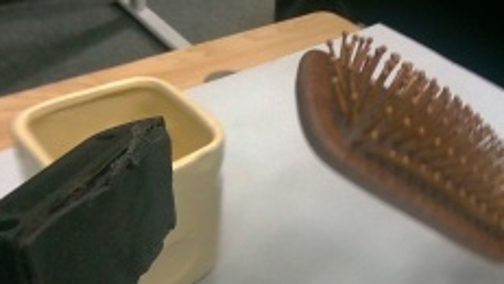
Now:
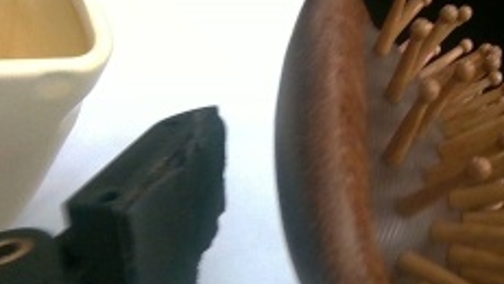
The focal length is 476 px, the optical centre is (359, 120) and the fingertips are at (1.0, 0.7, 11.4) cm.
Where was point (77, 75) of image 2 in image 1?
[213, 152]
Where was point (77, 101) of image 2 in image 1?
[219, 166]
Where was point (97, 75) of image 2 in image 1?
[222, 148]
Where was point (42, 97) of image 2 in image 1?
[202, 170]
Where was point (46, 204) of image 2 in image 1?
[233, 239]
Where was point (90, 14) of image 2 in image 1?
[205, 118]
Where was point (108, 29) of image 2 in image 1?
[217, 123]
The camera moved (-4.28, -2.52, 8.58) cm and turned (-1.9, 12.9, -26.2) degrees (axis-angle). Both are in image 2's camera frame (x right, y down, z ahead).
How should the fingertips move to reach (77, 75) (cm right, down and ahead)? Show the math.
Same point in image 1: (213, 152)
Lens distortion: small
Without the rotation = (213, 152) rotated by (1.9, -12.9, 26.2) degrees = (93, 39)
Shift in y = 39 − 75 = -36 px
Pixels from centre = 39 − 120 = -81 px
Depth = (focal length × move down − pixels from centre × move ahead) / shift = (476 × (-2.52) − (-81) × 8.58) / (-36) = (-1199.52 − (-694.98)) / (-36) = -504.54 / (-36) = 14.0 cm
Right of the camera = (x − centre x) × depth / focal length = (77 − 359) × 14.0 / 476 = -8.3 cm
Down from the camera = (y − centre y) × depth / focal length = (75 − 120) × 14.0 / 476 = -1.3 cm
From the fingertips = (right, down, depth) − fingertips = (-8.3, -1.3, 14.0) − (1.0, 0.7, 11.4) = (-9.3, -2.0, 2.6) cm
Between the fingers? no
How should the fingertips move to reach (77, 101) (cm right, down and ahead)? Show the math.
Same point in image 1: (219, 166)
Lens distortion: small
Without the rotation = (219, 166) rotated by (1.9, -12.9, 26.2) degrees = (93, 55)
Shift in y = 55 − 101 = -46 px
Pixels from centre = 55 − 120 = -65 px
Depth = (focal length × move down − pixels from centre × move ahead) / shift = (476 × (-2.52) − (-65) × 8.58) / (-46) = (-1199.52 − (-557.7)) / (-46) = -641.82 / (-46) = 14.0 cm
Right of the camera = (x − centre x) × depth / focal length = (77 − 359) × 14.0 / 476 = -8.3 cm
Down from the camera = (y − centre y) × depth / focal length = (101 − 120) × 14.0 / 476 = -0.6 cm
From the fingertips = (right, down, depth) − fingertips = (-8.3, -0.6, 14.0) − (1.0, 0.7, 11.4) = (-9.3, -1.3, 2.6) cm
Between the fingers? no
